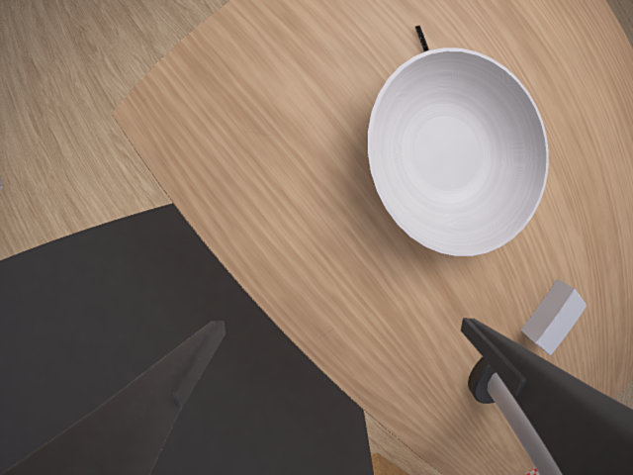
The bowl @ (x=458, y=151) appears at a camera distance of 24.4 cm.
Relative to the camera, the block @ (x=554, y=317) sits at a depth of 25.3 cm.
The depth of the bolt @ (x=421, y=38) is 21.7 cm.
